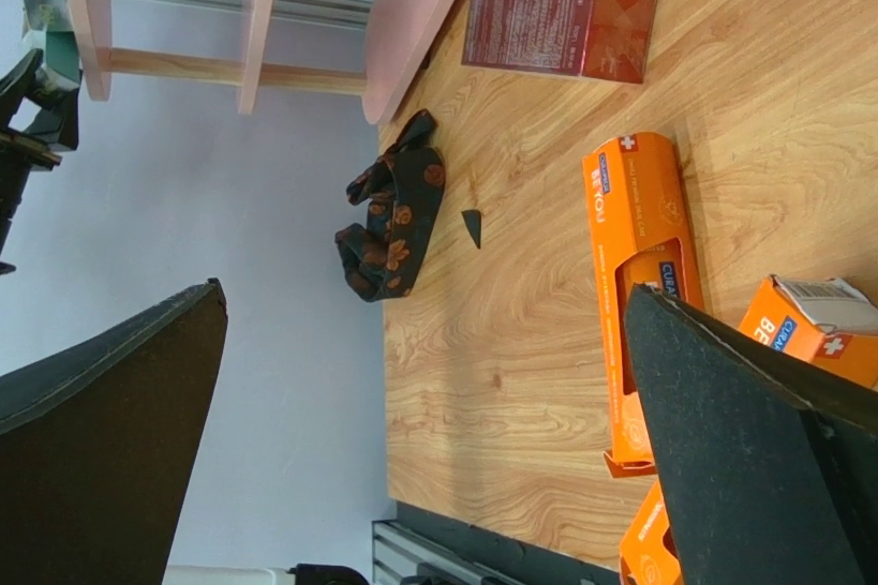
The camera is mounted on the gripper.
Laying a cloth over one half of the frame, left or right, which half leaves the part of the orange box near 650,566 uncovered? -> left
If the camera rolled a half turn around its lens axis, which side of the image would the orange carton near 812,319 be on, right or left? -> left
